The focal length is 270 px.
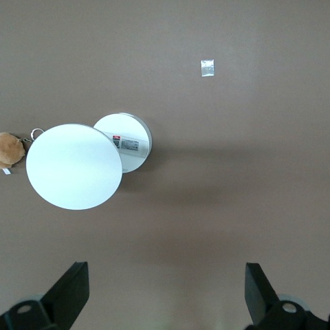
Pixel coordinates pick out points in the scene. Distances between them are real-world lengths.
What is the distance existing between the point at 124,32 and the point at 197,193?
1.143 feet

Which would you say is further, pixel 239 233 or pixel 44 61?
pixel 239 233

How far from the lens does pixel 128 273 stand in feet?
2.091

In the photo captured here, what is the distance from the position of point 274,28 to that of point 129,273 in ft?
1.987

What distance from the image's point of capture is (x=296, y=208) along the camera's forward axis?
561mm

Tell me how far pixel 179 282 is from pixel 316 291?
0.331 metres

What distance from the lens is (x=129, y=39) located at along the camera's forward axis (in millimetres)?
507

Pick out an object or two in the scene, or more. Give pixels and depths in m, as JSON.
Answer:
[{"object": "tan plush", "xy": [2, 150], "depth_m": 0.551}, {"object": "disc", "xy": [73, 166], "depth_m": 0.351}]

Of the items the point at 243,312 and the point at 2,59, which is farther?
the point at 243,312

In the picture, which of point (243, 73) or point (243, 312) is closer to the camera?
point (243, 73)

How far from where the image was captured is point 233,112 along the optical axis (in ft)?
1.718

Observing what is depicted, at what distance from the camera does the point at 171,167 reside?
562mm

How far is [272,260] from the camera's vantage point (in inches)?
23.44

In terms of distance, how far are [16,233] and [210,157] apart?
1.571 ft

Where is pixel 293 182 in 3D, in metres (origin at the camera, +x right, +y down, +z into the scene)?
(0.274, 0.037, 0.547)

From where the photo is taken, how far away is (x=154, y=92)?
1.732 feet

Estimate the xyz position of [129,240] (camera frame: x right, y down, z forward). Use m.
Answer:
(-0.080, 0.174, 0.615)

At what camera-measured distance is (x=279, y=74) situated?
0.497 meters
